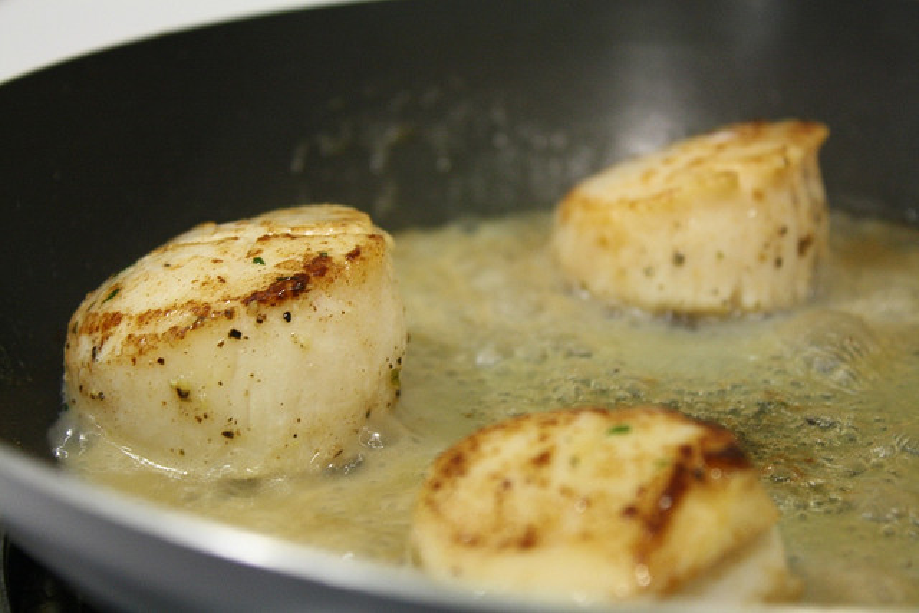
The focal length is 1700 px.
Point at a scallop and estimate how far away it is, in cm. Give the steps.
Position in the image: (600, 510)
Endpoints: (420, 501), (776, 518)
Span in the image = sqrt((776 - 420)**2 + (518 - 501)**2) = 356 px
Actual span ~ 4.0 cm
Distance from the camera = focal length * actual span / span in the image = 1700 * 4.0 / 356 = 19.1 cm
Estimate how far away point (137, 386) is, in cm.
22.6
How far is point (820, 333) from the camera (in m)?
0.266
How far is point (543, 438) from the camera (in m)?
0.203
